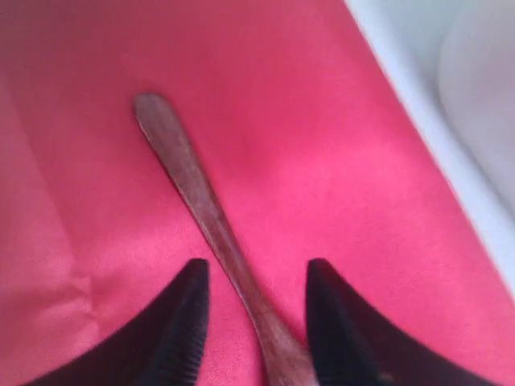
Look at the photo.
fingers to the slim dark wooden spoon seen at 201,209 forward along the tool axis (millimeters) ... 36
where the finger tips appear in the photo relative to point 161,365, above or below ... above
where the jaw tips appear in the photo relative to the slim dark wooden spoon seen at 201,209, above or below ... below
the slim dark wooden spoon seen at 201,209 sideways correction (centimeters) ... 2 to the left
